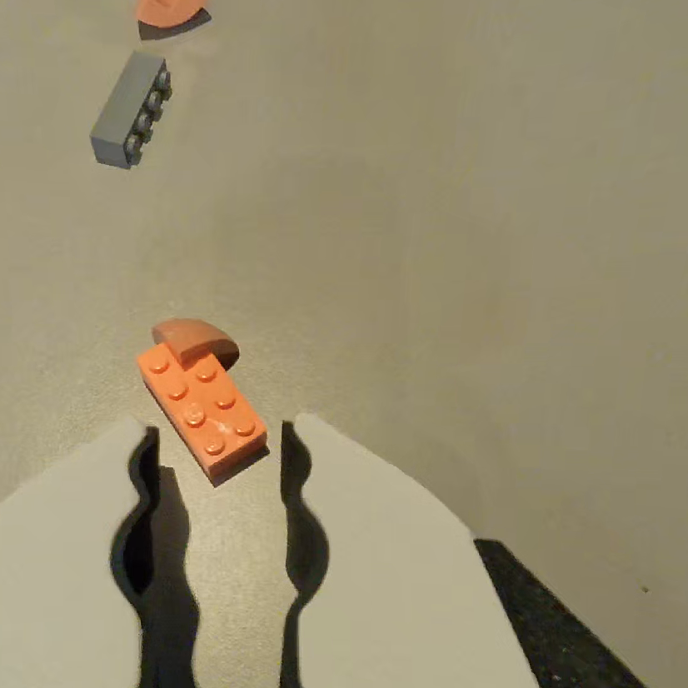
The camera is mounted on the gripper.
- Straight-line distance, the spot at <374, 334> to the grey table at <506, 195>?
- about 56 millimeters
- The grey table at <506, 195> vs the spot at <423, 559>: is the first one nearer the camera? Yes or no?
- no
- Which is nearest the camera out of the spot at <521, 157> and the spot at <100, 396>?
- the spot at <100, 396>
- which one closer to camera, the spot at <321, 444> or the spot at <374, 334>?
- the spot at <321, 444>
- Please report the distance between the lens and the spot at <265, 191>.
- about 193 millimeters
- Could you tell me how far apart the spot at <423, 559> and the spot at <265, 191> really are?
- about 128 millimeters
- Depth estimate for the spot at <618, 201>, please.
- about 204 millimeters
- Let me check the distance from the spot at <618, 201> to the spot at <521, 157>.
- about 28 millimeters
